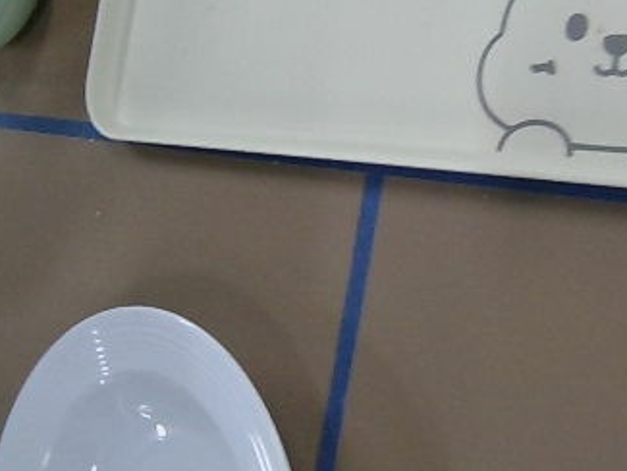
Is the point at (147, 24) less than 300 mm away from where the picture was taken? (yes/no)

no

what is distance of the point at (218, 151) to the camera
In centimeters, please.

Somewhere near 45.2 cm.

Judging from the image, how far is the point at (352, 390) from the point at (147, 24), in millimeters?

Straight line: 243 mm.

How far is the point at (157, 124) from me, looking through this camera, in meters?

Looks like 0.482 m.

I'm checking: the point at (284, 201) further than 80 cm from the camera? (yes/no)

no

